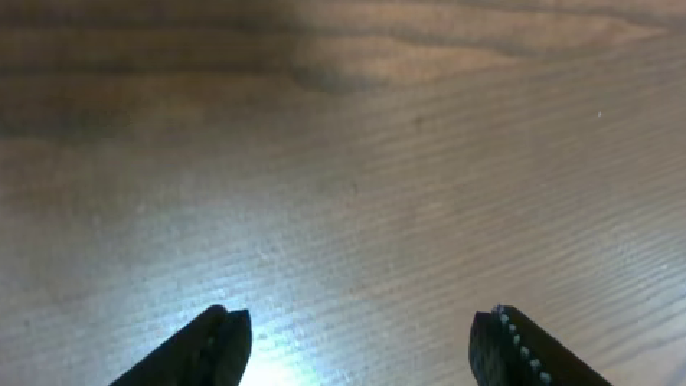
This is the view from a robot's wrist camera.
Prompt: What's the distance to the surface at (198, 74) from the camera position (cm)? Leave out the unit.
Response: 16.0

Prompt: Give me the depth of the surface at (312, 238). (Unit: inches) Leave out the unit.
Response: 7.1

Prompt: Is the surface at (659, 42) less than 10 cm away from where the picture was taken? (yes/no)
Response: no

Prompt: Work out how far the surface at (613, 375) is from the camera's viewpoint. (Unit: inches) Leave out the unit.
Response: 9.8

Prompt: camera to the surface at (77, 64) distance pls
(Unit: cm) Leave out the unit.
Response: 14.7

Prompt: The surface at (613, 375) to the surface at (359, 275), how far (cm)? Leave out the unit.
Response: 16.5

